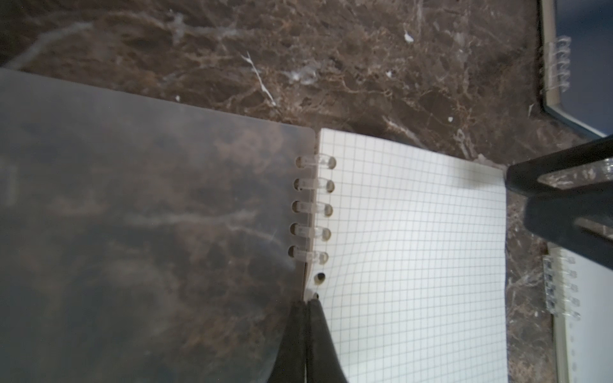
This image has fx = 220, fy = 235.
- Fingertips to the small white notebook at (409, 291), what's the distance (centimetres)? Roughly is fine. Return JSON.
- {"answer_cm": 6}
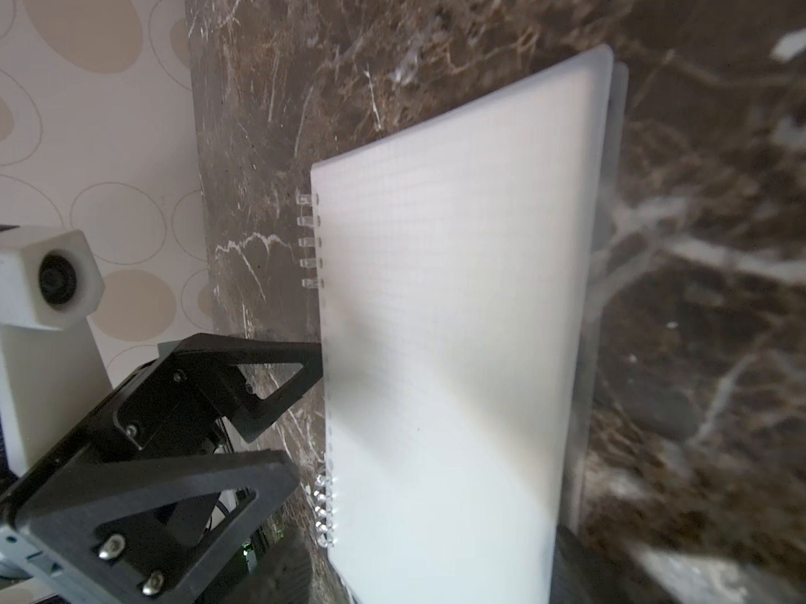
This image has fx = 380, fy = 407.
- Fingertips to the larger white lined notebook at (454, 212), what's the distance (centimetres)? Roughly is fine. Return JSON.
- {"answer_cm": 9}
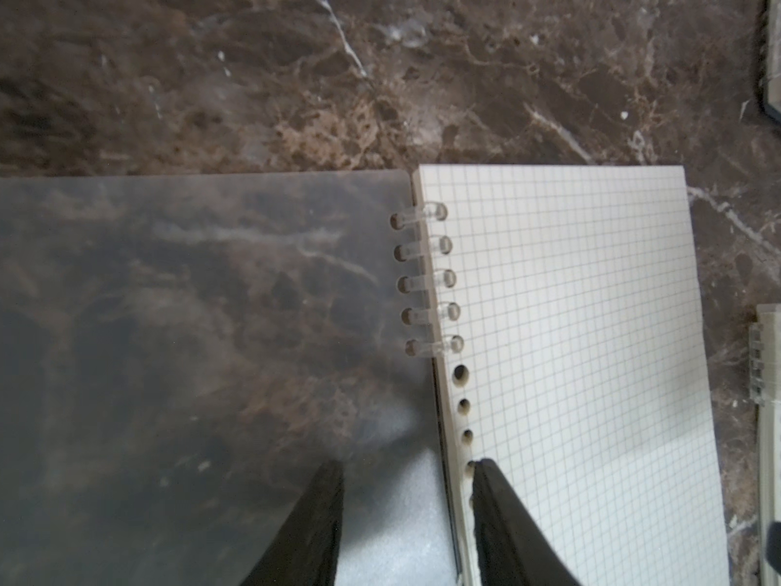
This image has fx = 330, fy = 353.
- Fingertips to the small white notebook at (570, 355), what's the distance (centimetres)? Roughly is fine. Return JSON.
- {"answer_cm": 8}
